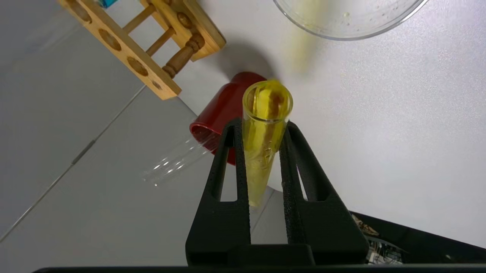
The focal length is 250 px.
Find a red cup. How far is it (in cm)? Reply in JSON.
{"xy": [223, 109], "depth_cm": 26.0}
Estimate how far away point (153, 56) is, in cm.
38.8
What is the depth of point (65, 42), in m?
0.356
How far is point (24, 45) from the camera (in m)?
0.328
